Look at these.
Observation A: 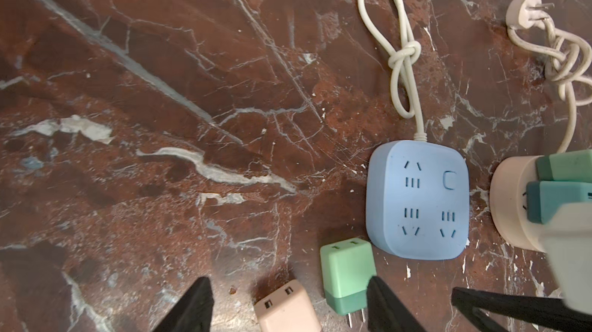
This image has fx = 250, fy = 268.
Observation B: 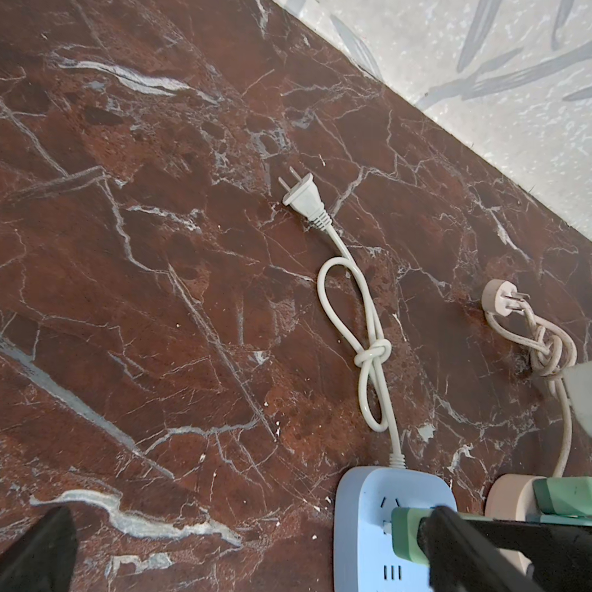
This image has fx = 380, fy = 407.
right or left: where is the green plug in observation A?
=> right
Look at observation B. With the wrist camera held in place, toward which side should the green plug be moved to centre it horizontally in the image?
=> left
